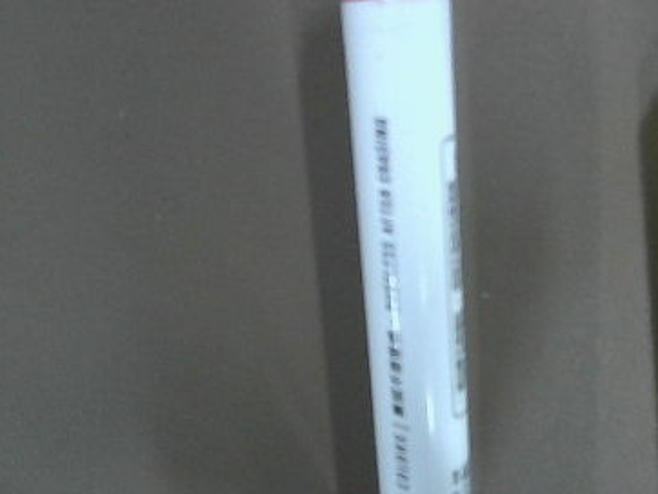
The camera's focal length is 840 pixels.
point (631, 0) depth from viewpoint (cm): 14
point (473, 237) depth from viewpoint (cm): 15
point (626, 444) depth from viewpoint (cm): 16
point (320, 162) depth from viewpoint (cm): 15
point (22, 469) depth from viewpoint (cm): 17
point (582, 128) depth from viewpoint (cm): 14
